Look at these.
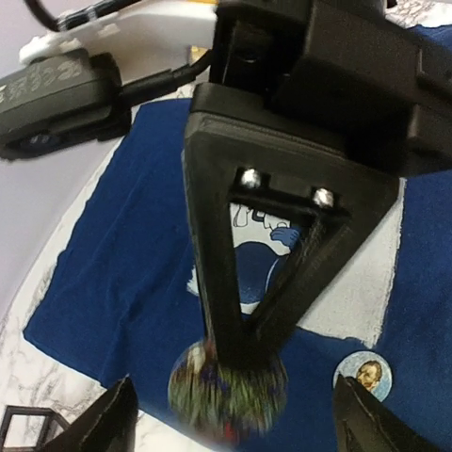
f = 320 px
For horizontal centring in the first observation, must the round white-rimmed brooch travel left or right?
Left.

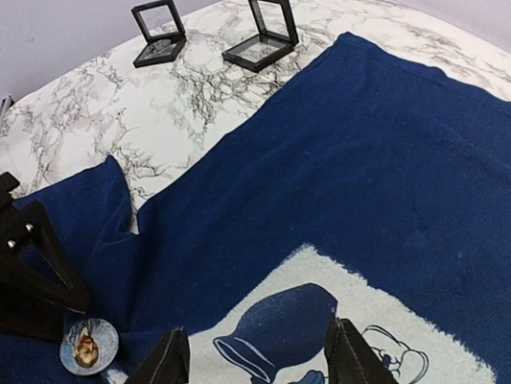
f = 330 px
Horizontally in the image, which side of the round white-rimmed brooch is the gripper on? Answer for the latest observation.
Right.

